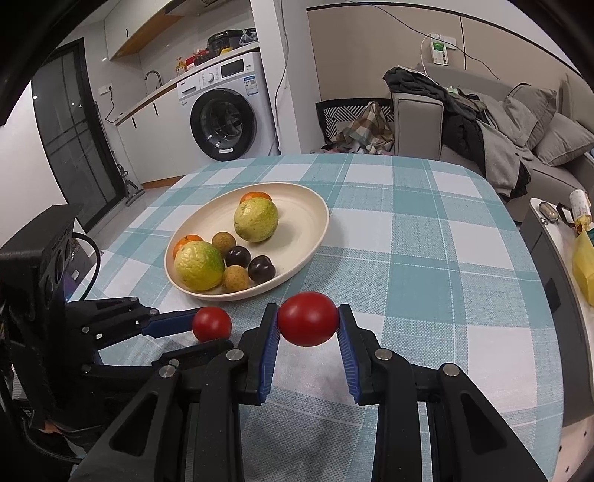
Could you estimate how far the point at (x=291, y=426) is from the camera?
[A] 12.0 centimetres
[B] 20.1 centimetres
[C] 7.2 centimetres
A
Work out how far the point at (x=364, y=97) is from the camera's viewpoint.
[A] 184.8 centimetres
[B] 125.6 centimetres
B
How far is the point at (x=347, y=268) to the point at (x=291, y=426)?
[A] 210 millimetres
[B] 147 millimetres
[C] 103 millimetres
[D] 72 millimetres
B
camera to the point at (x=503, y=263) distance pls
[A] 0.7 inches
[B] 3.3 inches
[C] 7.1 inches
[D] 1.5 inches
C
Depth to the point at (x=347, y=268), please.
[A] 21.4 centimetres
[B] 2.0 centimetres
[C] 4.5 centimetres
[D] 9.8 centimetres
A
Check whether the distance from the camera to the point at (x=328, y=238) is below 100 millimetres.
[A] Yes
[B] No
B
